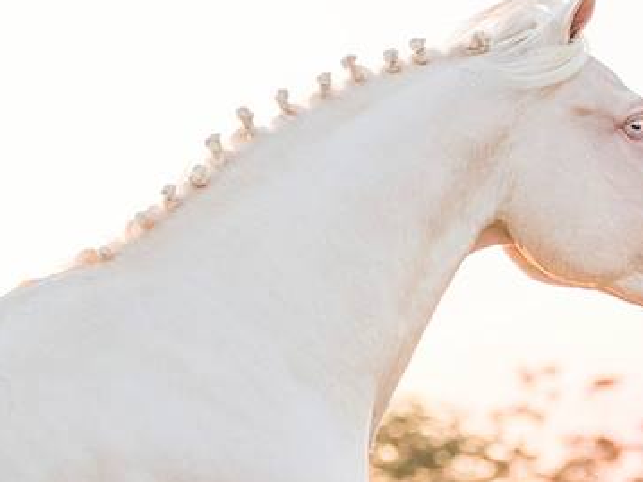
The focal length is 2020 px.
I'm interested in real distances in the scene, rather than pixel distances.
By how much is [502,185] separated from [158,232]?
1.02 meters

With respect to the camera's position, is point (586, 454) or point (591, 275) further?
point (586, 454)

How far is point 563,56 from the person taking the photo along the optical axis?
5.67 metres

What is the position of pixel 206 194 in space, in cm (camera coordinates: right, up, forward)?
(-30, 12, 522)

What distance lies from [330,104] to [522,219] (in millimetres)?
622

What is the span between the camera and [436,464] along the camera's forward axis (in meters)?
28.8

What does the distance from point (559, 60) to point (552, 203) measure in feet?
1.37

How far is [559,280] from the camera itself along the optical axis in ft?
19.0

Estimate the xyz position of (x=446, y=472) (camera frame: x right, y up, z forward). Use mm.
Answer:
(1790, -3299, 28821)

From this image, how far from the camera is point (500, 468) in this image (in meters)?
28.3

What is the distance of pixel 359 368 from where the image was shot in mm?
5219

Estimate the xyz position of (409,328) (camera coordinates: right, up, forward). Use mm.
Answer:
(236, -236, 5415)

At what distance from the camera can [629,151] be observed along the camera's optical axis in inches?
224

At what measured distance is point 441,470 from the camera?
2877 cm

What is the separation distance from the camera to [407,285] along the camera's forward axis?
212 inches

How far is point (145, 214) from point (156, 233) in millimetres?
60

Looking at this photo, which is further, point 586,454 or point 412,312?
point 586,454

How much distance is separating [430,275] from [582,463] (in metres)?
20.1

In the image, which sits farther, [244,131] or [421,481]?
[421,481]

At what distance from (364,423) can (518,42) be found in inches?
49.1

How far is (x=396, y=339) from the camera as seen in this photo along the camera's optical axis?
536 cm
